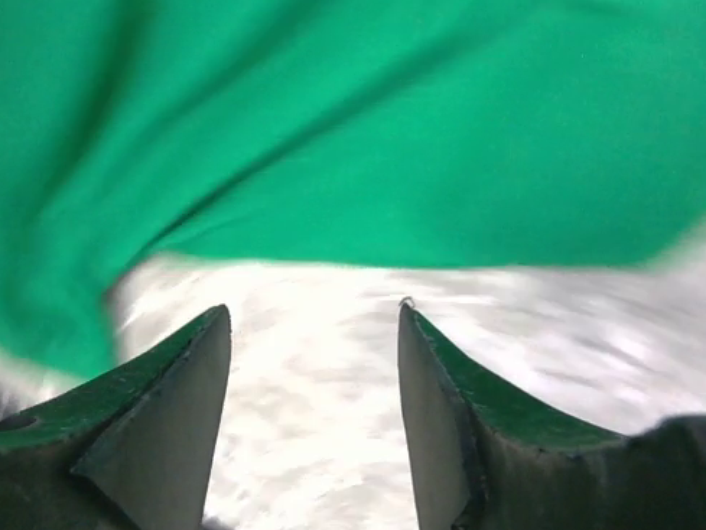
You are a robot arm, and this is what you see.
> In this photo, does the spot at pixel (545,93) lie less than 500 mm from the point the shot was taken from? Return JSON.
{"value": true}
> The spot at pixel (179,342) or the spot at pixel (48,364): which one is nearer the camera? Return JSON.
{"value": "spot at pixel (179,342)"}
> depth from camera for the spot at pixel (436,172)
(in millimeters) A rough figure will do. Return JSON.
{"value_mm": 241}
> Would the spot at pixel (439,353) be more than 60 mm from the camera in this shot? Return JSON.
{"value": true}
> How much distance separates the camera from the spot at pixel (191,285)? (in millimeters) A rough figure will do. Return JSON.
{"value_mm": 278}
